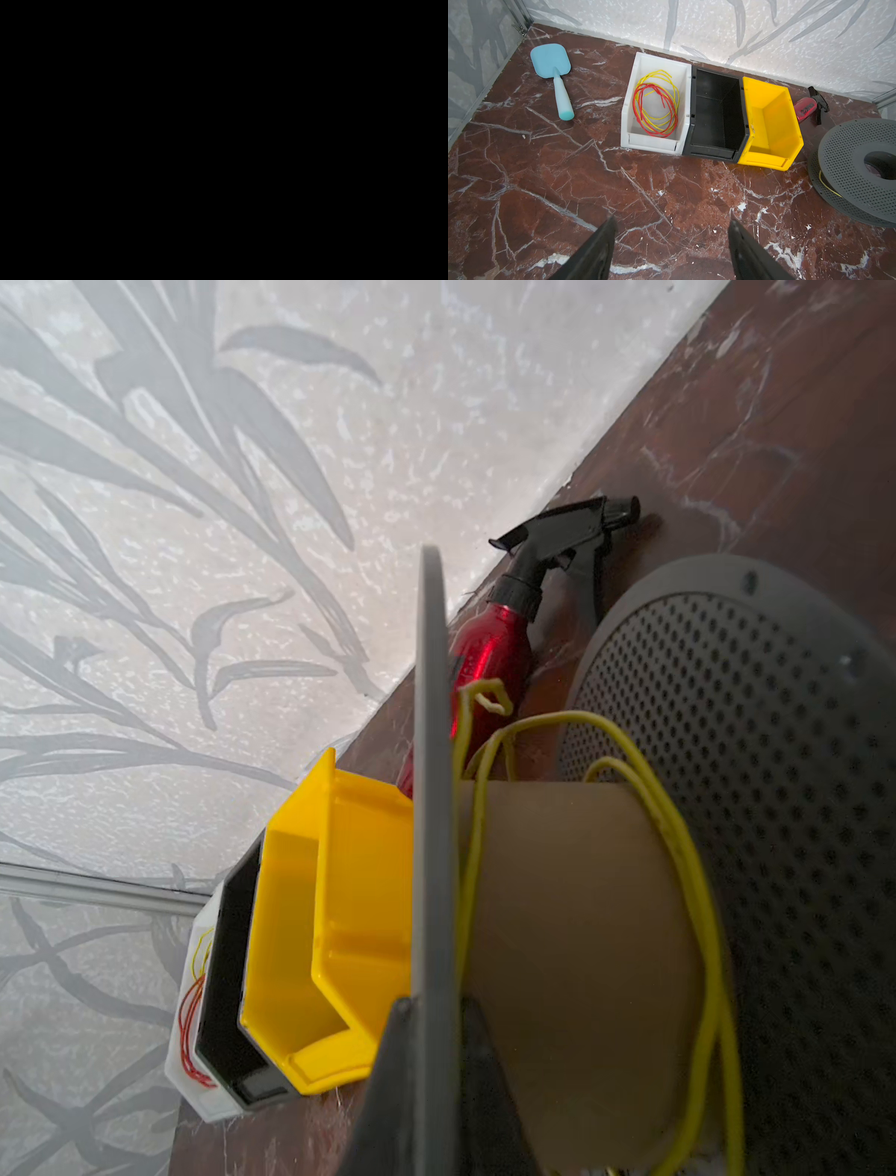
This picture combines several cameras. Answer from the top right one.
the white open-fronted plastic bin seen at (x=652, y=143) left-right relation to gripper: left
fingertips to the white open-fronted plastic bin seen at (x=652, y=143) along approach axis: 20.7cm
